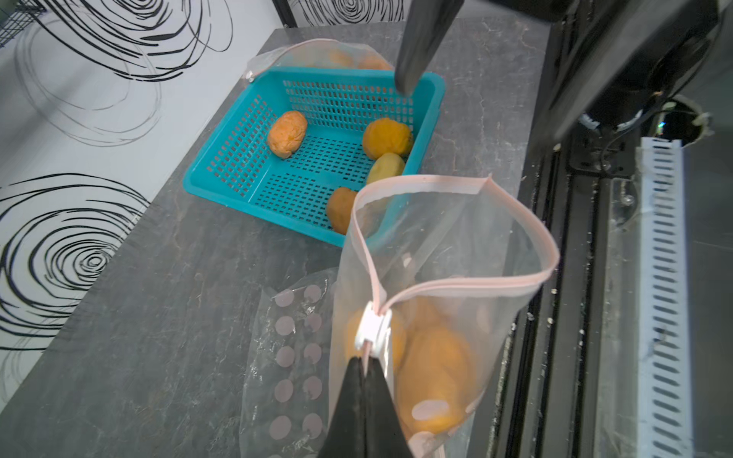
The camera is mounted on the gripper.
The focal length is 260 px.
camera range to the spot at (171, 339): 40.8 cm.
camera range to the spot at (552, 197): 34.7 cm.
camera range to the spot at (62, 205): 45.7 cm.
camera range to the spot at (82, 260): 49.4 cm.
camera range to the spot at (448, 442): 27.0 cm.
